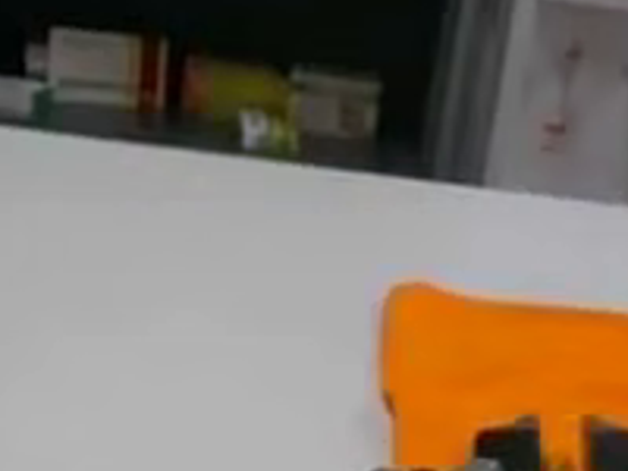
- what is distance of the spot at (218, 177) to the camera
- 565 mm
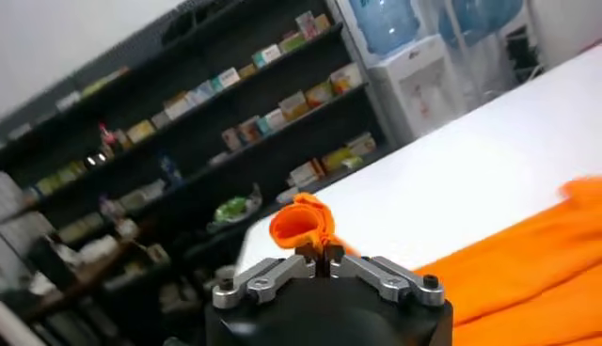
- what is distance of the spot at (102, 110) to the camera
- 1810 mm
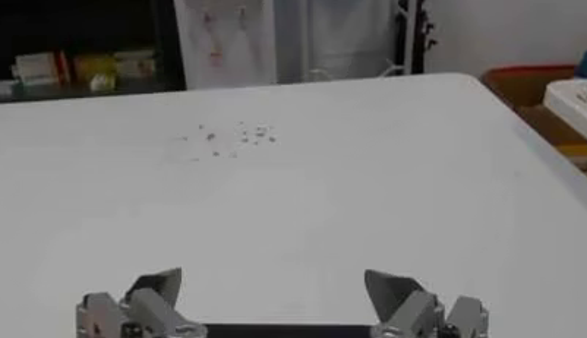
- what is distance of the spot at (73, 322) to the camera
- 302 mm
